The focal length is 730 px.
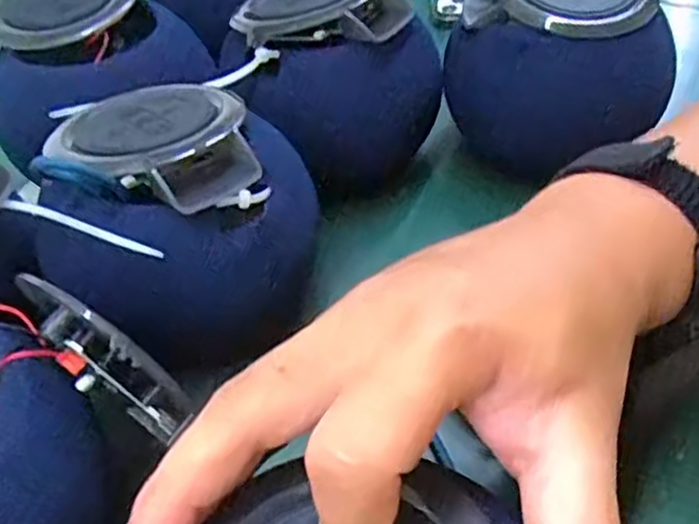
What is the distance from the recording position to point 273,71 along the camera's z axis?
1.322 ft

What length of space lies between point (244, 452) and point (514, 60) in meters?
0.30

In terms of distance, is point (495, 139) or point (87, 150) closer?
point (87, 150)

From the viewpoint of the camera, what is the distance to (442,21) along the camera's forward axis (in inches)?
23.82

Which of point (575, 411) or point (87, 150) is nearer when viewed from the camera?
point (575, 411)

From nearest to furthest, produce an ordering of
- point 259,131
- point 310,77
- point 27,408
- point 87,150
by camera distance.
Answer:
point 27,408, point 87,150, point 259,131, point 310,77

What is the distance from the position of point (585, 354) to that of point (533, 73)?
0.24m

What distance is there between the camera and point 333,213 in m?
0.44

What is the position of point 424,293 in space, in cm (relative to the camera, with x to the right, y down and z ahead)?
(2.0, 0.9, 19.6)

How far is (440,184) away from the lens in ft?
1.52

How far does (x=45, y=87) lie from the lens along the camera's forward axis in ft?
1.35

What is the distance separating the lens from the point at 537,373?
0.20 metres

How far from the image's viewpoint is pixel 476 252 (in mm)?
219

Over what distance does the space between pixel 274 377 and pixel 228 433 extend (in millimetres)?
19

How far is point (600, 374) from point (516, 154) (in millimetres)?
261

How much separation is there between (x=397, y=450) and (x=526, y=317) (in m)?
0.06

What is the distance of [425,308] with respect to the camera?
0.19 metres

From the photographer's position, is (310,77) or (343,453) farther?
(310,77)

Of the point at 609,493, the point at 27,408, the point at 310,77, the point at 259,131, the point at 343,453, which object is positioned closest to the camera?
the point at 343,453

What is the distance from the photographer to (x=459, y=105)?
0.45m

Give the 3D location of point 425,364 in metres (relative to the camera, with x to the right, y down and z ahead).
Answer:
(0.019, 0.025, 0.178)

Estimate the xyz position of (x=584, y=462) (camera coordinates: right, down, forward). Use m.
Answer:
(0.063, 0.053, 0.193)
